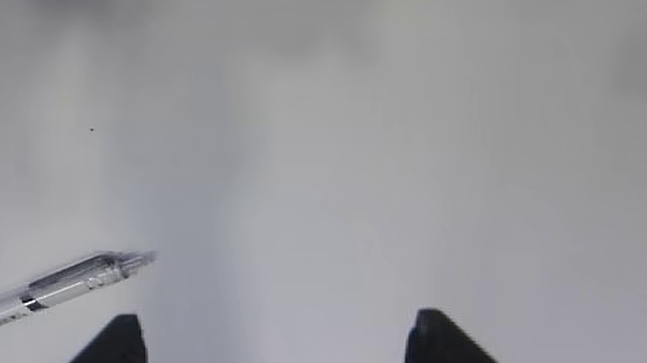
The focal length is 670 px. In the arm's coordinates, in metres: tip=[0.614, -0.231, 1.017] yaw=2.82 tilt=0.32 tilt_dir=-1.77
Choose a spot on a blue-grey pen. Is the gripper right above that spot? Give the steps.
Blue-grey pen: at (103, 270)
Spot straight below the gripper: (280, 190)
Gap right in the image ~ -0.088 m
Gap up in the image ~ -0.039 m
Image right, in the arm's axes = (cos(yaw), sin(yaw)) = (cos(2.82), sin(2.82)) = (-0.949, 0.316)
Image up, in the arm's axes = (-sin(yaw), cos(yaw)) = (-0.316, -0.949)
Move = gap right * image right + gap up * image up = -0.088 * (-0.949, 0.316) + (-0.039) * (-0.316, -0.949) = (0.096, 0.009) m
Goal = tip + move = (0.614, -0.231) + (0.096, 0.009) = (0.710, -0.222) m
Distance to move = sqrt(0.096**2 + 0.009**2) = 0.096 m
Lined up (within 0.02 m)? 0.096 >= 0.02, so no
